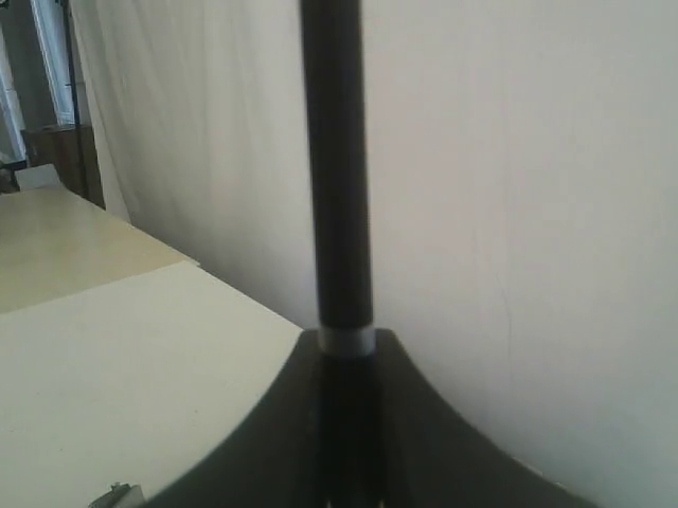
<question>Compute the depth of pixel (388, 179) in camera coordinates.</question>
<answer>From the lens, pixel (388, 179) is about 661 millimetres away.</answer>
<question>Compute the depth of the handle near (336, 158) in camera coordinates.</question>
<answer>From the lens, the handle near (336, 158) is about 90 millimetres away.</answer>
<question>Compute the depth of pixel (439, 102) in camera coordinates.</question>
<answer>From the lens, pixel (439, 102) is about 561 millimetres away.</answer>
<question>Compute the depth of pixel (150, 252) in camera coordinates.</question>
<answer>From the lens, pixel (150, 252) is about 1243 millimetres away.</answer>
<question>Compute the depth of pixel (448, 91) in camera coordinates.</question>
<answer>From the lens, pixel (448, 91) is about 548 millimetres away.</answer>
